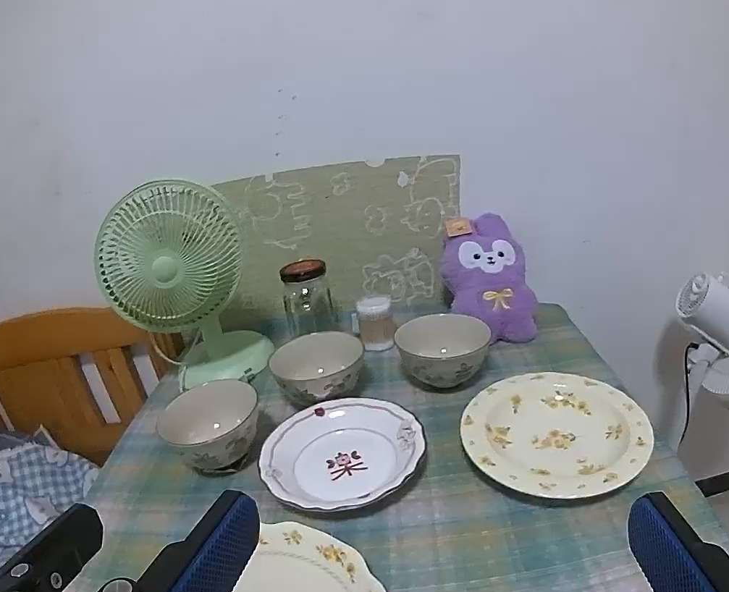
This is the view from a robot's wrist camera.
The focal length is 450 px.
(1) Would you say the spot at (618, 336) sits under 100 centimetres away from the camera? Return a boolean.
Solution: true
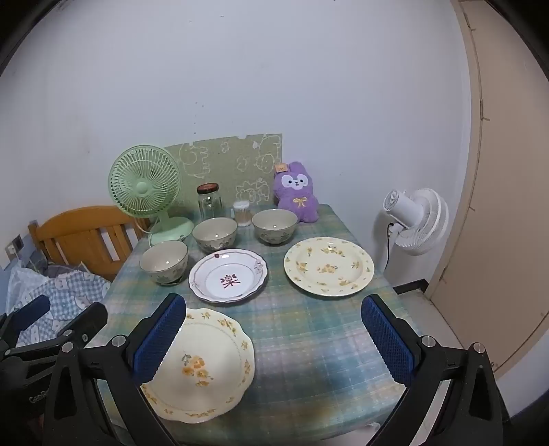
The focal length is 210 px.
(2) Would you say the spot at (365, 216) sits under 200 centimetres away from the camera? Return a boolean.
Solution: true
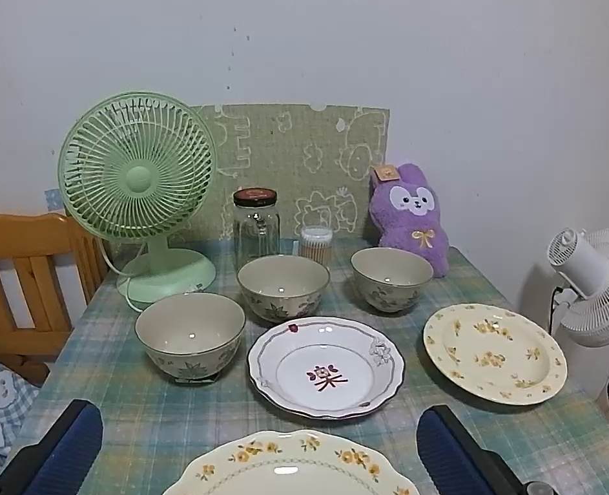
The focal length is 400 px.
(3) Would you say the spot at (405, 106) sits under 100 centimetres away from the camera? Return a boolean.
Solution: true
